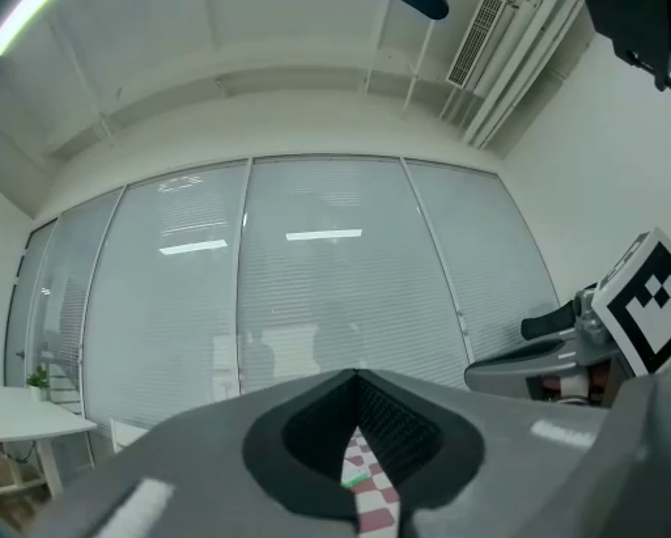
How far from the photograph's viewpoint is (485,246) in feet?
3.39

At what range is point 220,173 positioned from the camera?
3.653 ft

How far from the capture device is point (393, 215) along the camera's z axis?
106.4 centimetres

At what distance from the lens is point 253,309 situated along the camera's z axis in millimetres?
813

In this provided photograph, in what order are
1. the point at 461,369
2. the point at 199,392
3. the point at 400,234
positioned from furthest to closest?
the point at 400,234 > the point at 461,369 > the point at 199,392

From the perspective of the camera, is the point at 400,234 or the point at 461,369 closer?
the point at 461,369

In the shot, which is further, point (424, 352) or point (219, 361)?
point (424, 352)

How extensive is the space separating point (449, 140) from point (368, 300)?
176.0 centimetres

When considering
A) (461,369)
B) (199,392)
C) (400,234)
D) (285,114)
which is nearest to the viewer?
(199,392)

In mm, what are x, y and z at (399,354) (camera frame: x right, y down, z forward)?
(269, 365, 774)

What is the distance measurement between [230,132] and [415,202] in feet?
4.84

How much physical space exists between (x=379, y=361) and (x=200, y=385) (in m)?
0.75

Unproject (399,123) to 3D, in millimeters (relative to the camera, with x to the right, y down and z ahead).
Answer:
(558, -1324, 1493)

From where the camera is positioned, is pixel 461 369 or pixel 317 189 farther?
pixel 317 189

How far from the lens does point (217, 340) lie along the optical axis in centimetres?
74.2

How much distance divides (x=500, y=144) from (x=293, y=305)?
2.54m

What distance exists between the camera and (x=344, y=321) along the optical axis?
0.82 m

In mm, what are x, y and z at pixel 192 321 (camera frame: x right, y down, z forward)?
(-629, 227, 762)

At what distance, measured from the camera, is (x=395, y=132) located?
1.42m

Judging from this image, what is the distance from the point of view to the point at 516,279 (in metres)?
0.96

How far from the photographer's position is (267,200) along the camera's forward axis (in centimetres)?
104.4

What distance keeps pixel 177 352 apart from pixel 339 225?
96.6cm

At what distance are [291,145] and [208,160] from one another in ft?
1.89
